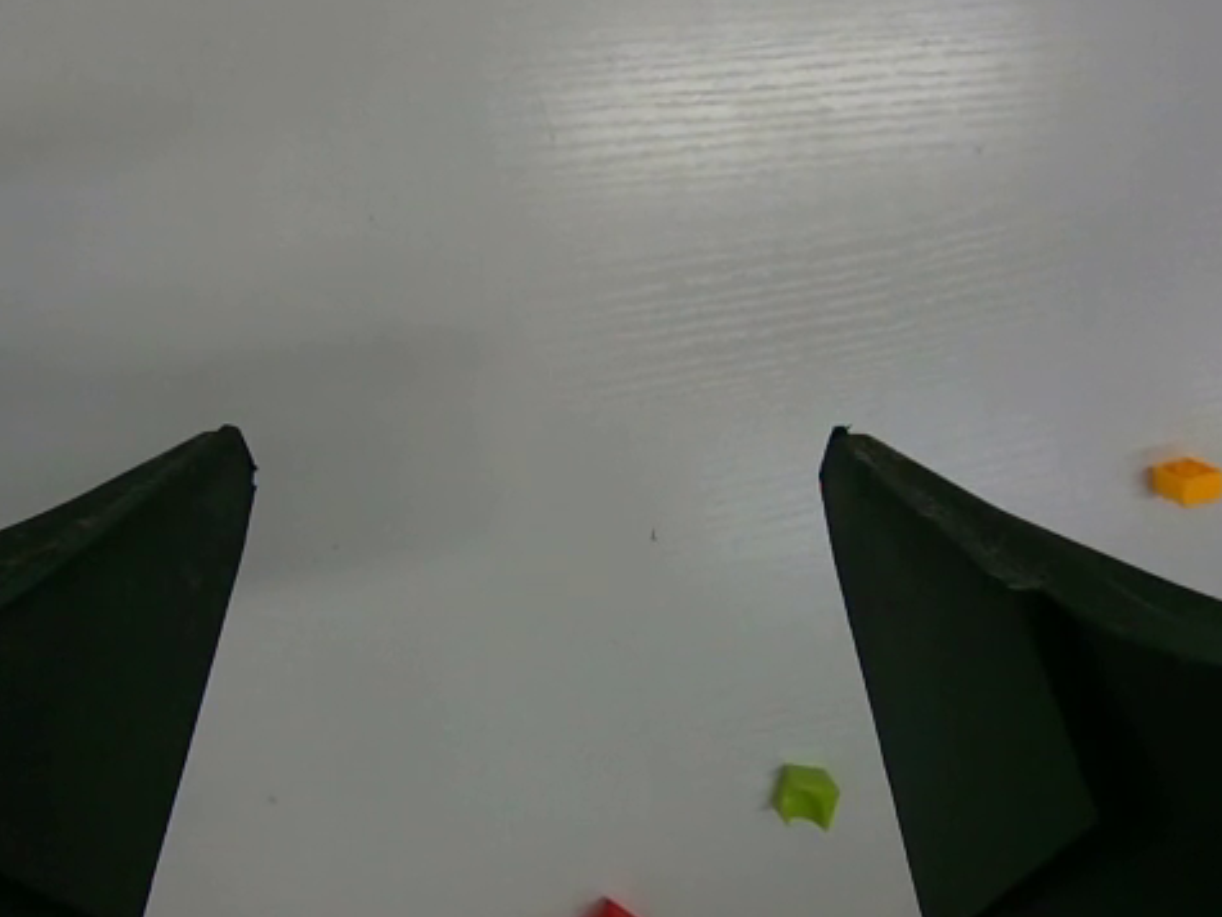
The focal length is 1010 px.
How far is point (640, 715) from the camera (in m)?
0.334
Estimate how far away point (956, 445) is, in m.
0.337
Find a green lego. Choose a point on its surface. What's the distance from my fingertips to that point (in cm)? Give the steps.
Where the fingertips would meet: at (531, 455), depth ≈ 14.9 cm
Green lego: at (804, 794), depth ≈ 34.4 cm
Ahead = object depth − fingertip depth = 34.4 − 14.9 = 19.5 cm
Right of the fingertips ≈ 8.5 cm
Down from the fingertips ≈ 14.2 cm
Straight-line distance = √(ahead² + right² + down²) = √(19.5² + 8.5² + 14.2²) = 25.6 cm
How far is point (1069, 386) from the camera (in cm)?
34.2
